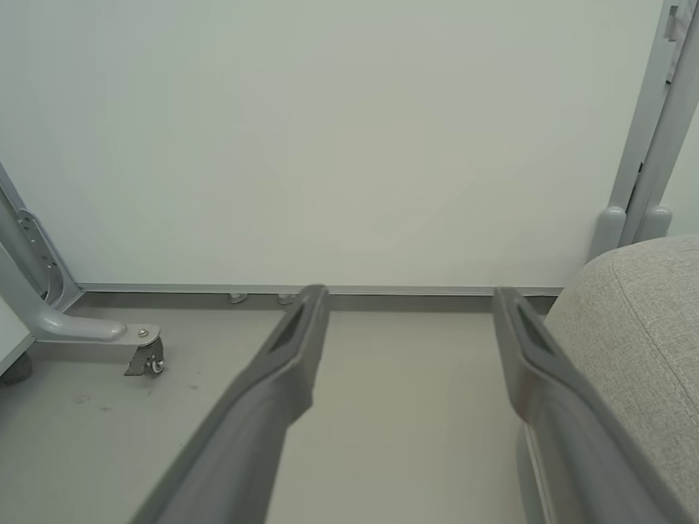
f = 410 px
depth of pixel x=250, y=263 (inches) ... 30
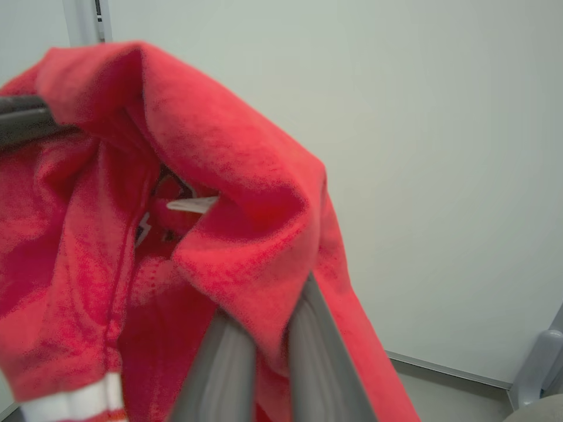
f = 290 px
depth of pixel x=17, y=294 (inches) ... 4
